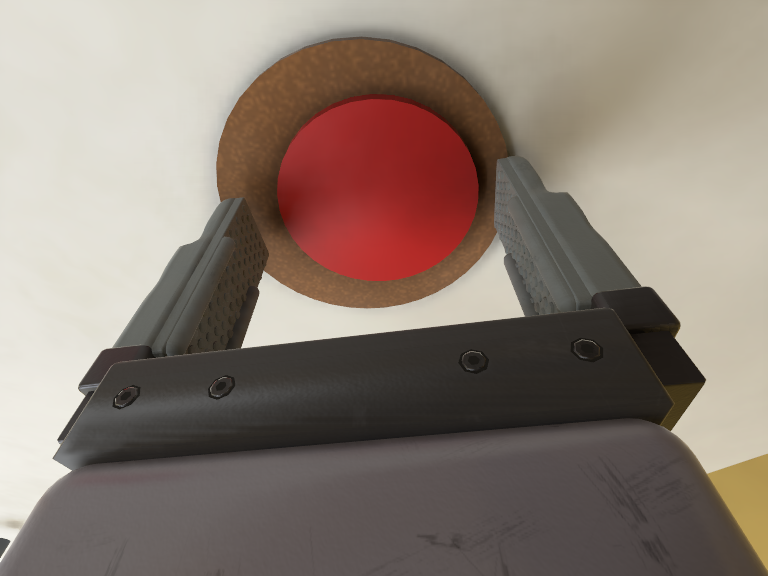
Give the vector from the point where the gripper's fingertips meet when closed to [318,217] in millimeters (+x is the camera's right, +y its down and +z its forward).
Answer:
(-22, 2, 4)

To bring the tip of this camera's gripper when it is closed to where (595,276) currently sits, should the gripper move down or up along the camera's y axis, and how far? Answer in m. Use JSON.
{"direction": "down", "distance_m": 0.028}

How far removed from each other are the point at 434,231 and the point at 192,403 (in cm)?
11.7

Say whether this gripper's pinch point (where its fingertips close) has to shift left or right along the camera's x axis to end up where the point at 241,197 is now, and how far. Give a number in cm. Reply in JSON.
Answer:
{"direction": "left", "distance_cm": 5.4}

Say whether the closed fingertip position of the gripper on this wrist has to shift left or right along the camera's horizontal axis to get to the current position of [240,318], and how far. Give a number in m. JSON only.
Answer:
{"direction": "left", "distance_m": 0.044}

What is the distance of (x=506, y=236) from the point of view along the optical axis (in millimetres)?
136

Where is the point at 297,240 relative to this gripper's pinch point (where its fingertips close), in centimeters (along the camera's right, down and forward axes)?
(-3.3, 1.0, 1.3)

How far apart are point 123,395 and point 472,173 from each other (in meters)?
0.127

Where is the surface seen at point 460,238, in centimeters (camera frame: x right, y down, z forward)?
(3.3, -2.1, 16.4)

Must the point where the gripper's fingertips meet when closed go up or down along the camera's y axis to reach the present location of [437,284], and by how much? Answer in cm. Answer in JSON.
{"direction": "down", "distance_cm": 2.9}

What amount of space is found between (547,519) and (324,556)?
26 millimetres

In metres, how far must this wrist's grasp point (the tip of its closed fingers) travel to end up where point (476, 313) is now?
0.094

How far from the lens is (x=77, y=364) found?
237 mm

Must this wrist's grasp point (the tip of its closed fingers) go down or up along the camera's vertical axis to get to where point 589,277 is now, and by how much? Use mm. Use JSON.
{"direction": "down", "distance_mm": 28}

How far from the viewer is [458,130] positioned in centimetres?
14.0

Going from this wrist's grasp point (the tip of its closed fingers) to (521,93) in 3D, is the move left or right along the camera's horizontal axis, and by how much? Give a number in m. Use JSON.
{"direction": "right", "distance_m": 0.054}

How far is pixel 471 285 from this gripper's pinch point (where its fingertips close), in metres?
0.074

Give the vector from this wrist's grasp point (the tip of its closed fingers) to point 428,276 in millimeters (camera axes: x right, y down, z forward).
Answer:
(26, 25, 36)

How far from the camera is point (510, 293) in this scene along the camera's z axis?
20.1cm

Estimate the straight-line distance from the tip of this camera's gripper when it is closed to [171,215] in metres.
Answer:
0.091
